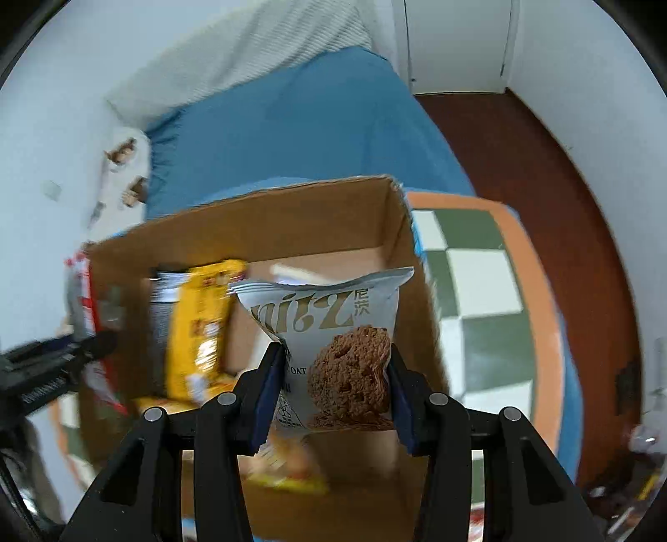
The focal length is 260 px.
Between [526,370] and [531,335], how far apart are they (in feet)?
0.125

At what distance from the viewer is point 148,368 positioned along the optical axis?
0.271 meters

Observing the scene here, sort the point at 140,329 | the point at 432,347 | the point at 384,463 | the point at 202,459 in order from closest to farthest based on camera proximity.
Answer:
the point at 202,459 → the point at 432,347 → the point at 384,463 → the point at 140,329

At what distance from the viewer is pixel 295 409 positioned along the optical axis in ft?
0.336

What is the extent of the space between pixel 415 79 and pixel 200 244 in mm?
1858

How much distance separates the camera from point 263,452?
20.1cm

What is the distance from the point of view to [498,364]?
0.213 m

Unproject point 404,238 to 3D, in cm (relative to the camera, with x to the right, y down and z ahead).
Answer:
(5.2, -3.2, 18.0)

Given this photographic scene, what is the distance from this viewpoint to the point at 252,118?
90.1cm

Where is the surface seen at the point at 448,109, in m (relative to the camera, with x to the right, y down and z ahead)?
(0.783, -1.178, 1.322)

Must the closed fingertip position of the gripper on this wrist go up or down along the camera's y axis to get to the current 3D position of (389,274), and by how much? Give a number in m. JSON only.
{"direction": "up", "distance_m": 0.039}

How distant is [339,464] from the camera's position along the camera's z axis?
209 mm

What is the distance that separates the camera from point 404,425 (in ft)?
0.240

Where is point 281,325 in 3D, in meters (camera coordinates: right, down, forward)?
(-0.021, 0.017, 0.101)

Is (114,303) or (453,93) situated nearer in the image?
(114,303)

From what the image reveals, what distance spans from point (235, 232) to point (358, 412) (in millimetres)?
191

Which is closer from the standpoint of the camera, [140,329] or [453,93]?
[140,329]

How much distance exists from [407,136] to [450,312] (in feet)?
2.295

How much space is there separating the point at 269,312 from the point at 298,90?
118.8 centimetres

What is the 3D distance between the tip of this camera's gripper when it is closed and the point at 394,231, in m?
0.117

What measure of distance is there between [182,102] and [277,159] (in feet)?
3.241

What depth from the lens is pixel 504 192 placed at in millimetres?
1084

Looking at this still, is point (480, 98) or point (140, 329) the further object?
point (480, 98)

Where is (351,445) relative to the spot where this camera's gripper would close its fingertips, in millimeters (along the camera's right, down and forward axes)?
(17, 122, 85)

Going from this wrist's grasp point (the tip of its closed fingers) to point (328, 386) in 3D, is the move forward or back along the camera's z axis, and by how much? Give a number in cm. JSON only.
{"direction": "back", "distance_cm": 3.4}

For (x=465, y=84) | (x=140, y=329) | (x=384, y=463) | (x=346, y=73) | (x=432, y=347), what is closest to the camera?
(x=432, y=347)

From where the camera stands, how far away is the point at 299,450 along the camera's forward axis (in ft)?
0.665
